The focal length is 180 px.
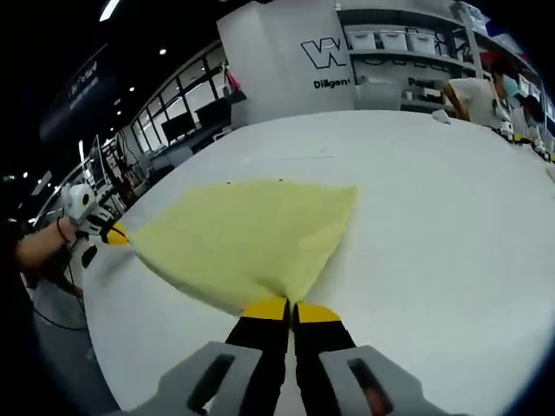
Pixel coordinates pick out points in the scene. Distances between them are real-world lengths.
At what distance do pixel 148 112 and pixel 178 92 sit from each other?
1610 mm

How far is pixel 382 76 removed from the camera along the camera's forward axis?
63.06 inches

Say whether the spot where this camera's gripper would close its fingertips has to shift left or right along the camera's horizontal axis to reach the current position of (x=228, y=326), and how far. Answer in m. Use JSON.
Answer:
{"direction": "left", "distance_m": 0.066}

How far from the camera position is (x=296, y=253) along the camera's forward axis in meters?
0.181

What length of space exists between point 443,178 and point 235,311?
1.154 ft

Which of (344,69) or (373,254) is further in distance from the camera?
(344,69)

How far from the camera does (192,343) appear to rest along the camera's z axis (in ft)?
0.424

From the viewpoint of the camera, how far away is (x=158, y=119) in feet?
12.353

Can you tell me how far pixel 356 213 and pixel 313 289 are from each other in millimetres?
111

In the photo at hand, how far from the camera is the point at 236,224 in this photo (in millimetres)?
251

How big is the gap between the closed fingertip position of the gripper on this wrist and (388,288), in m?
0.077

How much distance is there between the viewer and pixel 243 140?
71.0 centimetres

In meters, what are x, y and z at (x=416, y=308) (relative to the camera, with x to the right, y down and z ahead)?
(0.107, 0.076, 0.110)

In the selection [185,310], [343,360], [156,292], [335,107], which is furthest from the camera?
[335,107]

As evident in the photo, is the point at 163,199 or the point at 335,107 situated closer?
the point at 163,199

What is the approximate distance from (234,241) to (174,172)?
66.2 cm

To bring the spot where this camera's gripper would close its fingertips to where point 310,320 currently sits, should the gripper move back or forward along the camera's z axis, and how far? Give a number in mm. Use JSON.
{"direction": "back", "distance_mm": 45}

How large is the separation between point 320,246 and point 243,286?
0.282 feet

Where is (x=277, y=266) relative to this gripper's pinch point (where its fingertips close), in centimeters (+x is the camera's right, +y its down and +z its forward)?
(-2.1, -0.8, 4.5)

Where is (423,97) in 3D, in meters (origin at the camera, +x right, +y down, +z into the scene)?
(1.530, -1.350, 1.298)

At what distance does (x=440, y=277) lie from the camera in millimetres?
120

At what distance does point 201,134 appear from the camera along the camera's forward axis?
2021mm

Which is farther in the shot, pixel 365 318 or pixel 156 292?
pixel 156 292

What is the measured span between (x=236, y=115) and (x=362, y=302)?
2447mm

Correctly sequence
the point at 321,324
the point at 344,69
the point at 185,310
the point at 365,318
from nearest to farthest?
the point at 321,324 → the point at 365,318 → the point at 185,310 → the point at 344,69

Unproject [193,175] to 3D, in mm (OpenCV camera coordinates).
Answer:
(-303, -134, 525)

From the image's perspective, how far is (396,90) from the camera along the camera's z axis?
114.9 centimetres
